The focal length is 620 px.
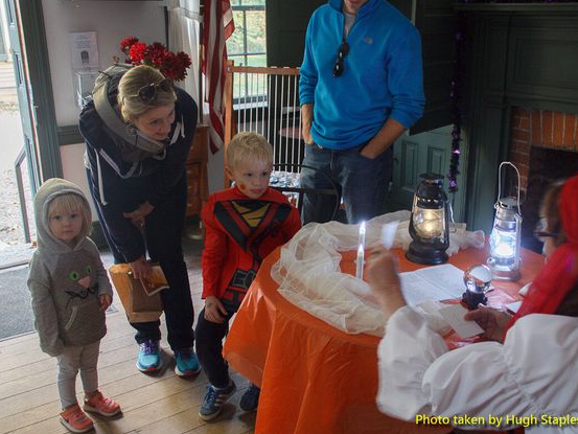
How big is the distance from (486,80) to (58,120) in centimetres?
242

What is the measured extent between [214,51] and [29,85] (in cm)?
105

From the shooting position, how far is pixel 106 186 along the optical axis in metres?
2.14

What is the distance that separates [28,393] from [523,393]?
1993mm

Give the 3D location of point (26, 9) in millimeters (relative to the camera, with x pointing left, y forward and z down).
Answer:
(1379, 3286, -1088)

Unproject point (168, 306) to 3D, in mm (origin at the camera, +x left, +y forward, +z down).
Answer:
(479, 2478, 358)

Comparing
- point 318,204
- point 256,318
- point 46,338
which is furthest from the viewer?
point 318,204

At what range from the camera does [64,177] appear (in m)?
3.62

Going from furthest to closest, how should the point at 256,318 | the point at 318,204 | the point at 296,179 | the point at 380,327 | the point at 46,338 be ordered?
the point at 296,179 > the point at 318,204 > the point at 46,338 > the point at 256,318 > the point at 380,327

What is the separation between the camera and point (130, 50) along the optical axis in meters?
3.35

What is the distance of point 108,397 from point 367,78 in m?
1.59

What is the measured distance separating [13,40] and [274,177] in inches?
65.7

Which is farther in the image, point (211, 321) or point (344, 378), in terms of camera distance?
point (211, 321)

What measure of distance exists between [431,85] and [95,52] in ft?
6.20

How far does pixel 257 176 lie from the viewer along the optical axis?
6.64 feet

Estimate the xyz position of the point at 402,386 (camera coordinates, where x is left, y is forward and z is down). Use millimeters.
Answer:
(-216, 1168, 322)

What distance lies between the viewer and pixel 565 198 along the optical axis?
3.39ft

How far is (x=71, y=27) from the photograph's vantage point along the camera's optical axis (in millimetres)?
3447

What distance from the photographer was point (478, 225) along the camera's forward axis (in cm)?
361

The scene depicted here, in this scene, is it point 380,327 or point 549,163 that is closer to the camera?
point 380,327

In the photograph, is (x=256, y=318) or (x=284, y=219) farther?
(x=284, y=219)

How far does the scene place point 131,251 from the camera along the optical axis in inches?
88.0

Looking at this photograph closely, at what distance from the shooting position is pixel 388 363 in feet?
3.91
